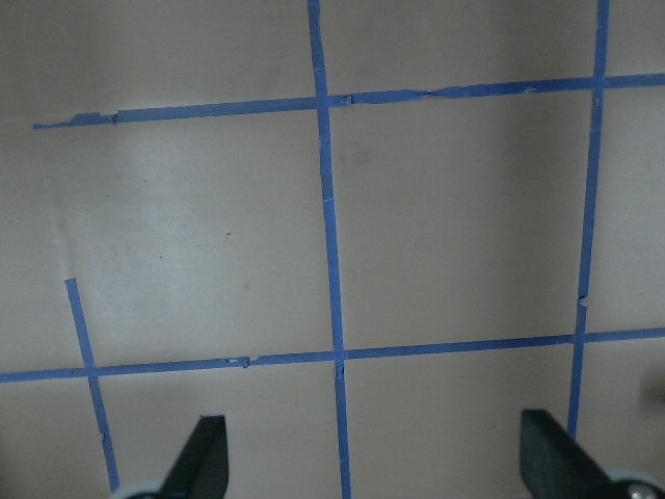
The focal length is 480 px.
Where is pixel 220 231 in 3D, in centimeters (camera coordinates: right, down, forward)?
(-10.5, -1.7, 44.4)

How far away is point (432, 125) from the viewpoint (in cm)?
42.1

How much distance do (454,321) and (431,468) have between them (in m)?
0.170

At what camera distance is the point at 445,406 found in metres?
0.497

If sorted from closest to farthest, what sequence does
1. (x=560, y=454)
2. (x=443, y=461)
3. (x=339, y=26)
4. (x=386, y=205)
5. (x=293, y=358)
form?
(x=560, y=454)
(x=339, y=26)
(x=386, y=205)
(x=293, y=358)
(x=443, y=461)

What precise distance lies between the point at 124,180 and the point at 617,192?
44.5 cm

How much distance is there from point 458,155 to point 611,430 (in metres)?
0.338

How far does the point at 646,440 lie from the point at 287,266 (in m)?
0.424

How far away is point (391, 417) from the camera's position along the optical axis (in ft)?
1.637

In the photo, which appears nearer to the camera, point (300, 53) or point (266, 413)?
point (300, 53)

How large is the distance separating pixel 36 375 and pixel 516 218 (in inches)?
19.35

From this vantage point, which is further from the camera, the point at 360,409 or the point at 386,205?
the point at 360,409

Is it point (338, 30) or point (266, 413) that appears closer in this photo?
point (338, 30)

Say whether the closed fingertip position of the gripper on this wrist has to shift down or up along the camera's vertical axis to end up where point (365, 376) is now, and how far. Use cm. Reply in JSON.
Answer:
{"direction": "down", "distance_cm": 7.0}

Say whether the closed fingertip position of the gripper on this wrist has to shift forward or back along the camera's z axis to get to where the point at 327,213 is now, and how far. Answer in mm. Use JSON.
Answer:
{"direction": "forward", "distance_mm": 281}

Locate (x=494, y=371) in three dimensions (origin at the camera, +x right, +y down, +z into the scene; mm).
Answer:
(160, 123, 486)

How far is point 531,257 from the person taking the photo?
45.4 cm

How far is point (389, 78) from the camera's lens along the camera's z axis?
16.14 inches

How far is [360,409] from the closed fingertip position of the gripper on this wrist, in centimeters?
35.3

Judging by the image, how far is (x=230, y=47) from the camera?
40.2cm

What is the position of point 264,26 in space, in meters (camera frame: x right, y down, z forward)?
(-0.058, -0.184, 0.398)

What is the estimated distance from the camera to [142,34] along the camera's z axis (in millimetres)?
398

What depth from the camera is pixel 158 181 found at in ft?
1.414

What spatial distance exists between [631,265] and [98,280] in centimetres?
50.5

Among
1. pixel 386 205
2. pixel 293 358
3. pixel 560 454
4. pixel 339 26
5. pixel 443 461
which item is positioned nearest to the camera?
pixel 560 454

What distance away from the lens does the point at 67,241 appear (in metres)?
0.445

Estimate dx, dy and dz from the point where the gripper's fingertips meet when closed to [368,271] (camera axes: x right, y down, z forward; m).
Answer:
(0.020, -0.037, 0.296)
